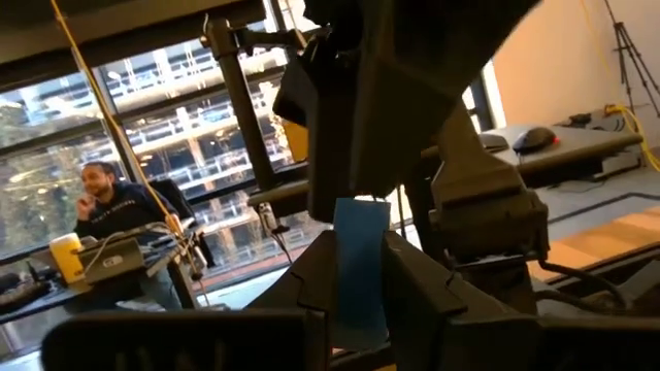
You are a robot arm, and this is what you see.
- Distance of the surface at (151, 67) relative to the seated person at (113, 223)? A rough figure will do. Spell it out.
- one hundred forty-five centimetres
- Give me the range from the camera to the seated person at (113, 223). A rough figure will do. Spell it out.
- one hundred ninety-seven centimetres
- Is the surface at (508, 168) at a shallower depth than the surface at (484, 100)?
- yes
